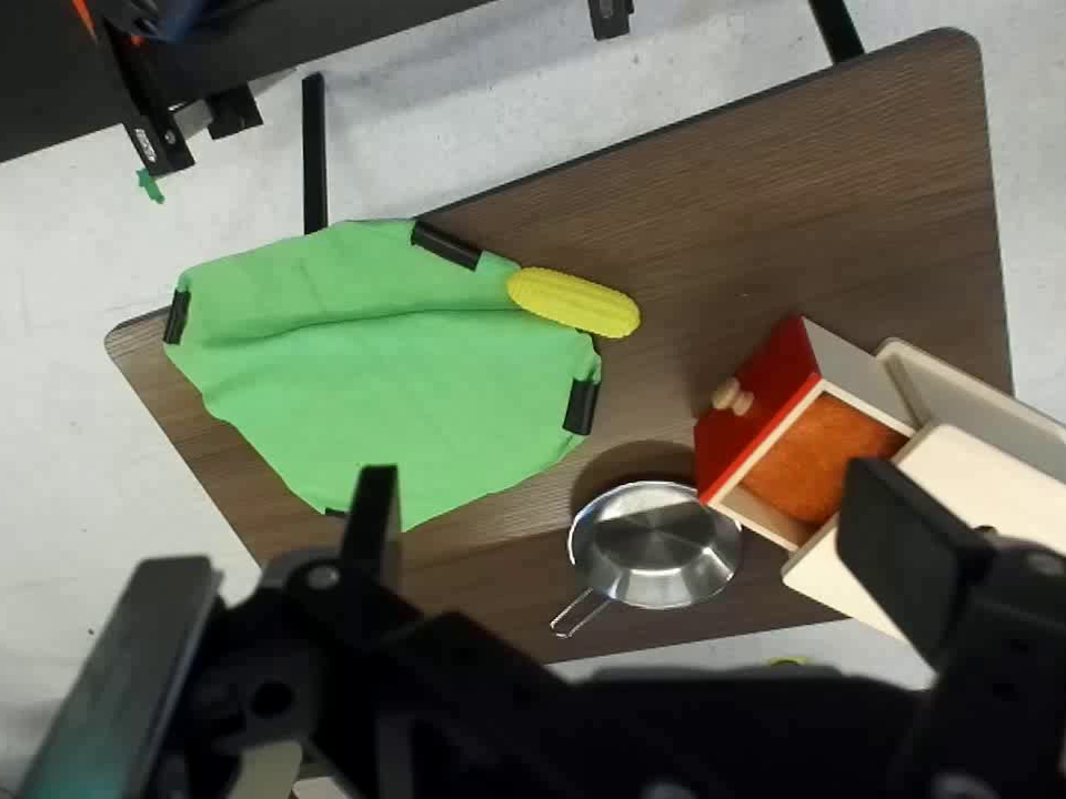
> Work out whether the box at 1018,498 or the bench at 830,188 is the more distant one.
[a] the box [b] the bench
[b]
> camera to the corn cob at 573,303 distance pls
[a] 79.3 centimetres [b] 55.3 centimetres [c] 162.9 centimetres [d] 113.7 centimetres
[b]
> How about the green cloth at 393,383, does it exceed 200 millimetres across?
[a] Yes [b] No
[a]
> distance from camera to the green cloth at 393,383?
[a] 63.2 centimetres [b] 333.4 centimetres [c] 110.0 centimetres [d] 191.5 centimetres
[a]
